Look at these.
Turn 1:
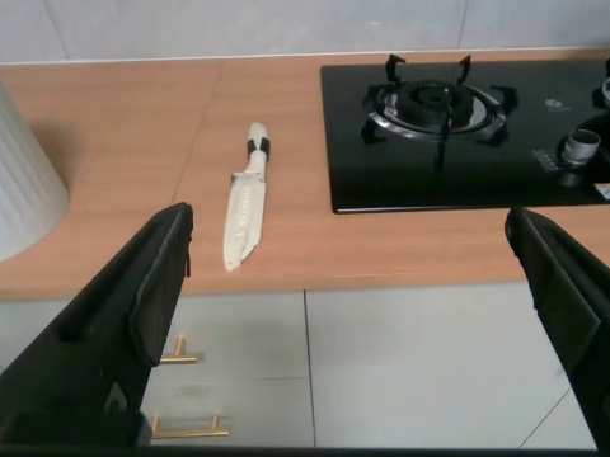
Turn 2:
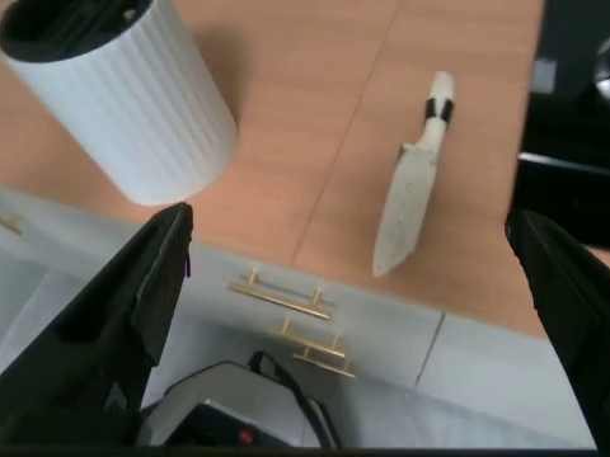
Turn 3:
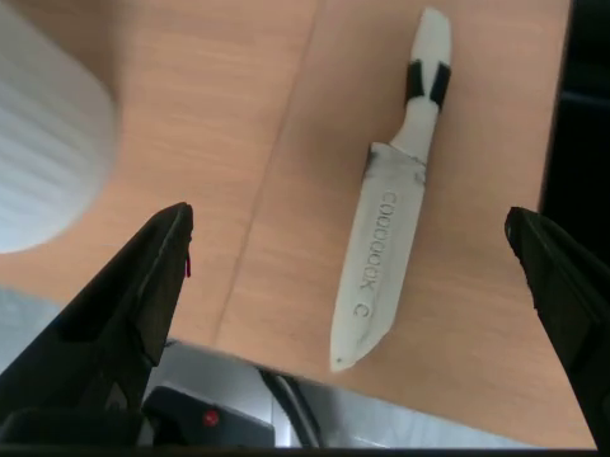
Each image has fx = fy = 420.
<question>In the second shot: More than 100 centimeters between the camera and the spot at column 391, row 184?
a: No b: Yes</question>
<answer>a</answer>
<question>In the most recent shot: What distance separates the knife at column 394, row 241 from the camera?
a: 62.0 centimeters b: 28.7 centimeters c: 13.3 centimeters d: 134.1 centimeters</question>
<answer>b</answer>
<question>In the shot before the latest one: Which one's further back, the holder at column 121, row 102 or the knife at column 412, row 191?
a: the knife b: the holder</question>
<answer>a</answer>
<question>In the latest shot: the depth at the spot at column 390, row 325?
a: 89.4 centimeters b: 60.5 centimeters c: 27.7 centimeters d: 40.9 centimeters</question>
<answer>c</answer>
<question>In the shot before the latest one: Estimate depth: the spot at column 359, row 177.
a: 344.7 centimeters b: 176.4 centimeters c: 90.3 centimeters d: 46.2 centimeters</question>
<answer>d</answer>
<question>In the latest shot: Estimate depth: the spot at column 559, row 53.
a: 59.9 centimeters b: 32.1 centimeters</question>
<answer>b</answer>
